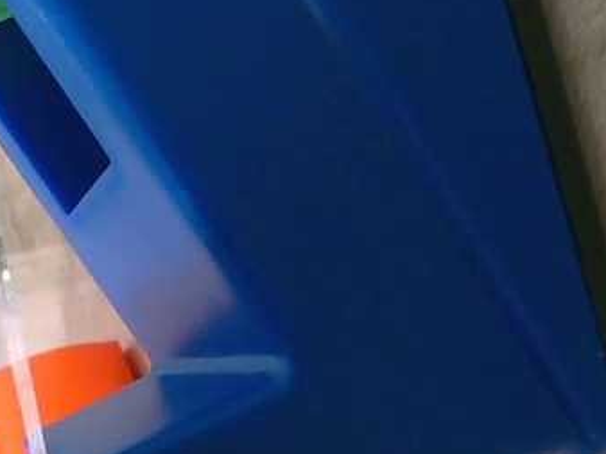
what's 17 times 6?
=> 17 times 6 is 102.
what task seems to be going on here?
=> it's hard to say for sure, but the camera seems to be right up close to a blue plastic object, maybe to handle it.
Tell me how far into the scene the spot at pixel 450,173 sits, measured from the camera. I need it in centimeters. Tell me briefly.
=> 8 cm.
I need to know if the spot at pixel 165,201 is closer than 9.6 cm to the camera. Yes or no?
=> Yes
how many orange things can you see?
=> there's just one orange thing, and it's only partly in view.
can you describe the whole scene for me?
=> a big blue plastic object with slanted edges and a dark opening fills most of the view. a curved orange piece and a pale, see-through strip show at the lower left, with a bit of green at the top left corner. a beige surface shows at the sides.
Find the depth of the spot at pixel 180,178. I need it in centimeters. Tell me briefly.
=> Roughly 7 cm from the viewpoint.
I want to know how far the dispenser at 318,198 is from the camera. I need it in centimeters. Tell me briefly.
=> Around 7 cm.
